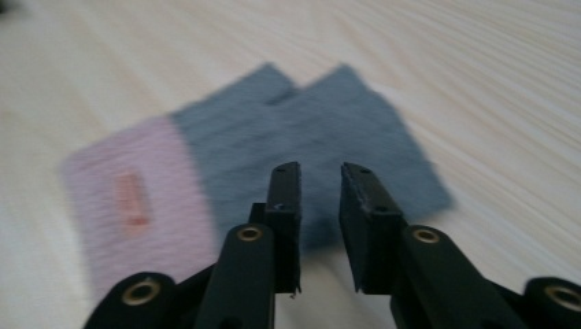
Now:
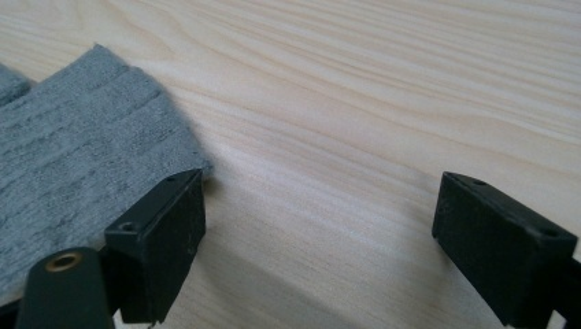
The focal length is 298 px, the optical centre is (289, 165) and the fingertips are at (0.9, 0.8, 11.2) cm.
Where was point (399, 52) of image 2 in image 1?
out of view
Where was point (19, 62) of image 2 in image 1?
[277, 62]
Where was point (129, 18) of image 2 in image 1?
[361, 39]
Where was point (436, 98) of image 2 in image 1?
out of view
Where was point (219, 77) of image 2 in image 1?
[443, 117]
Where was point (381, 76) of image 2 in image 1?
out of view
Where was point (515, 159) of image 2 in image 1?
out of view
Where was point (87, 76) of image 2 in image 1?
[338, 91]
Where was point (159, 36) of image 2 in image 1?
[387, 62]
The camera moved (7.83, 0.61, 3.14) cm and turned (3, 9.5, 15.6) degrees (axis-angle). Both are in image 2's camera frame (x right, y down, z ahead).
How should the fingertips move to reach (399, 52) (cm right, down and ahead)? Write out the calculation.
Same point in image 1: out of view, so can't triangulate
Estimated depth ≈ 14.7 cm
Right of the camera = (x − centre x) × depth / focal length = (399 − 289) × 14.7 / 298 = 5.4 cm
Down from the camera = (y − centre y) × depth / focal length = (52 − 165) × 14.7 / 298 = -5.6 cm
From the fingertips = (right, down, depth) − fingertips = (5.4, -5.6, 14.7) − (0.9, 0.8, 11.2) = (4.5, -6.4, 3.5) cm
Between the fingers? no
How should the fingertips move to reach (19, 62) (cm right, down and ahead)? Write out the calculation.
Same point in image 1: (277, 62)
Lens distortion: small
With the camera's turn undone = (277, 62) rotated by (-3, -9.5, -15.6) degrees = (202, 90)
Shift in x = 202 − 19 = 183 px
Pixels from centre = 202 − 289 = -87 px
Depth = (focal length × move right − pixels from centre × move ahead) / shift = (298 × 7.83 − (-87) × 3.14) / 183 = (2333.34 − (-273.18)) / 183 = 2606.52 / 183 = 14.2 cm
Right of the camera = (x − centre x) × depth / focal length = (19 − 289) × 14.2 / 298 = -12.9 cm
Down from the camera = (y − centre y) × depth / focal length = (62 − 165) × 14.2 / 298 = -4.9 cm
From the fingertips = (right, down, depth) − fingertips = (-12.9, -4.9, 14.2) − (0.9, 0.8, 11.2) = (-13.8, -5.7, 3.0) cm
Between the fingers? no
